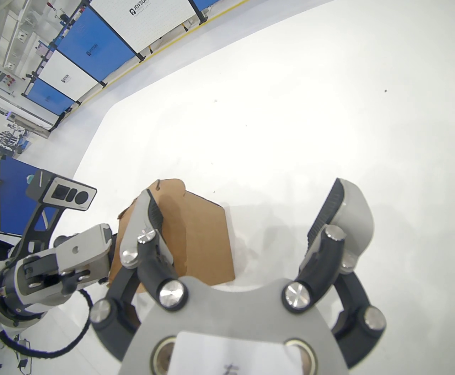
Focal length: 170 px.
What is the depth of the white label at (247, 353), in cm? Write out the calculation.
Physical span ≈ 3.4 cm
Endpoints: (172, 353), (299, 353)
Span in pixels = 299 - 172 = 127 px
Distance from the camera = focal length · physical span / span in pixels = 170 · 3.4 / 127 = 4.6 cm
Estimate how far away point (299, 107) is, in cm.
23.1
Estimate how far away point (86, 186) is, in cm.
21.6
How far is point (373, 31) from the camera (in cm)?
22.3
